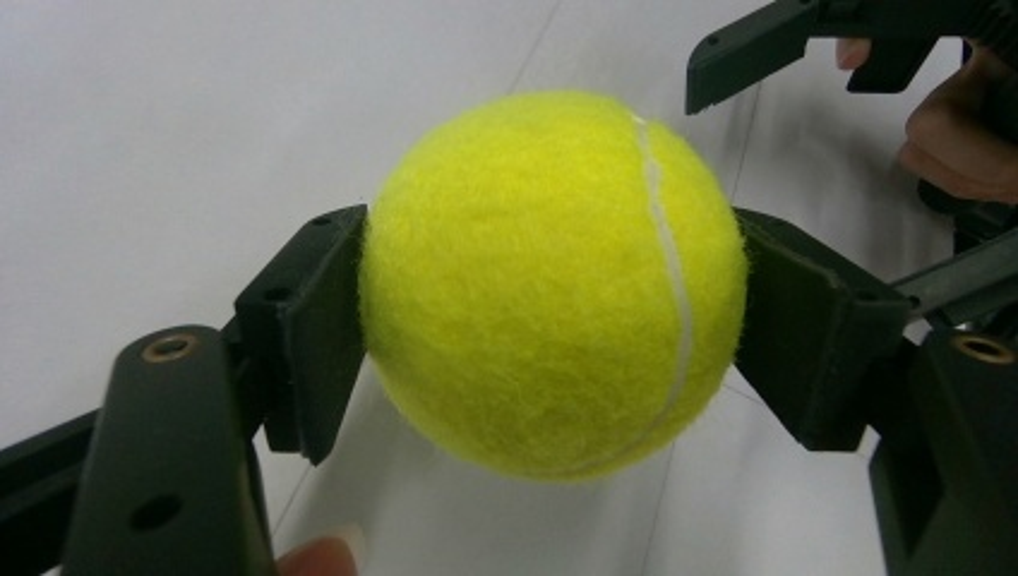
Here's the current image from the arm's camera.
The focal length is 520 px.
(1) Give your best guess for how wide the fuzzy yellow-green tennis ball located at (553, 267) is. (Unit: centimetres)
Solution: 6.7
